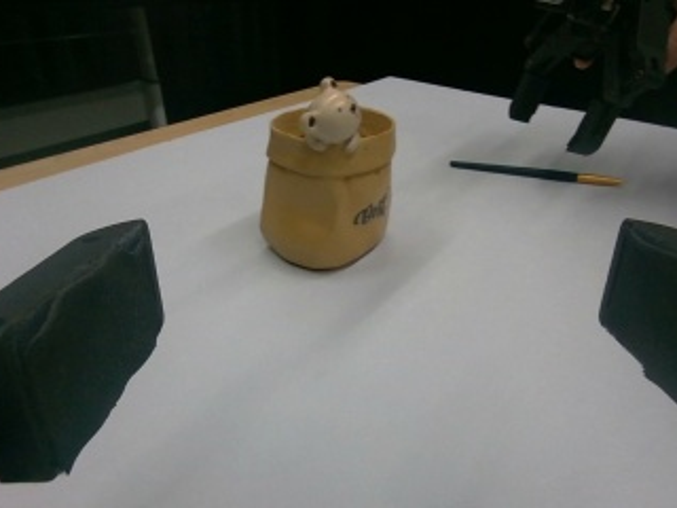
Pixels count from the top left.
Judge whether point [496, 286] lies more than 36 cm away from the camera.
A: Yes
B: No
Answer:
B: No
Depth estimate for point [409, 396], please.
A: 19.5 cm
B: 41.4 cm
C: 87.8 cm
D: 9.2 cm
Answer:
A: 19.5 cm
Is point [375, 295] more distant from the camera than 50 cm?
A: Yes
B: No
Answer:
B: No
